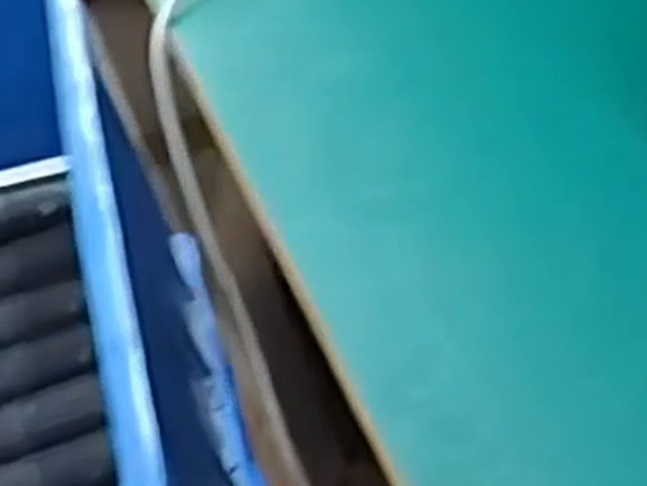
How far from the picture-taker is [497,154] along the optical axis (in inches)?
25.46

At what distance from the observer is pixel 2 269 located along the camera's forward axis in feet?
2.877

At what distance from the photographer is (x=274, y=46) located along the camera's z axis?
0.752 metres

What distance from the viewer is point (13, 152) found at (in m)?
0.979

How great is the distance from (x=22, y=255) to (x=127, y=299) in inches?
12.76

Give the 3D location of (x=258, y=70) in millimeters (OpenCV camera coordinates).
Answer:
(-44, -124, 742)

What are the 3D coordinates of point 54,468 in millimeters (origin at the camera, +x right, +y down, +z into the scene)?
(-178, 154, 745)

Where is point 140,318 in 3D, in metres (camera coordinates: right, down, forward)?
(-0.095, 0.040, 0.577)

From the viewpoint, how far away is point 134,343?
1.834 ft

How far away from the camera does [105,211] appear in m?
0.639

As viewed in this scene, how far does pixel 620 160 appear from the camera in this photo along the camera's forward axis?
0.585m

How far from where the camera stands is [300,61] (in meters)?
0.739

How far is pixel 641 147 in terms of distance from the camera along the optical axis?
1.888 feet
